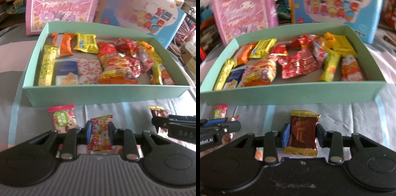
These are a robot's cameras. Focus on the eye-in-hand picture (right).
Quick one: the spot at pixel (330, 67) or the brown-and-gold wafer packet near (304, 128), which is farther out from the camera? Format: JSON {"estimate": "spot at pixel (330, 67)"}
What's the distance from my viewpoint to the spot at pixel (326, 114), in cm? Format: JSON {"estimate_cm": 18.7}
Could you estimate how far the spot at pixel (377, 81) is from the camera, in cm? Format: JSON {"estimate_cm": 14.2}
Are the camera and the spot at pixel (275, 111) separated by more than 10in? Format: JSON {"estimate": false}
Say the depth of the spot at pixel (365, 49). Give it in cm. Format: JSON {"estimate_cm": 19.4}
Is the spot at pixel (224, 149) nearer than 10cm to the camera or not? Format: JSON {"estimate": true}
